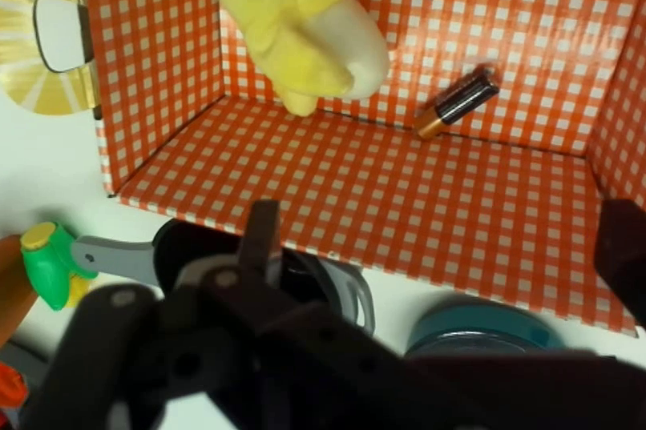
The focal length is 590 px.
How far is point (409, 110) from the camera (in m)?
0.334
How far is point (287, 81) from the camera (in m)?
0.288
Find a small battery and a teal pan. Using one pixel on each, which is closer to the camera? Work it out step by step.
Small battery: pixel (460, 103), depth ≈ 31.0 cm
Teal pan: pixel (483, 327), depth ≈ 37.4 cm
Comparison: 31.0 < 37.4
Answer: small battery
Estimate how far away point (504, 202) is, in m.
0.293
